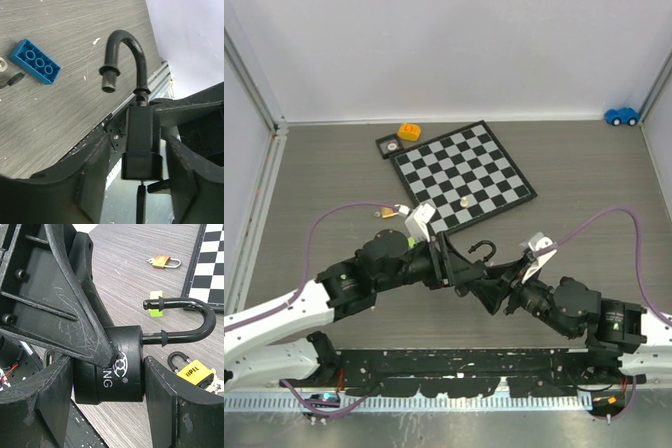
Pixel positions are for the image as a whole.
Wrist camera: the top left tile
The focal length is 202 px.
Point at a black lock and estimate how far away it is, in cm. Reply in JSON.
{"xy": [140, 123], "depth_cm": 13.1}
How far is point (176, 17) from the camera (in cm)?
62.8
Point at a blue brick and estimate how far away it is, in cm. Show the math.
Location: (34, 58)
Edges: (27, 72), (43, 53)
Size in the image = √((43 − 27)² + (72 − 53)²) = 25 px
True size ≈ 3.7 cm
Depth = focal length × true size ÷ size in the image = 202 × 3.7 ÷ 25 = 29.9 cm
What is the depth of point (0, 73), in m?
0.263
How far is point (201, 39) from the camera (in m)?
0.630
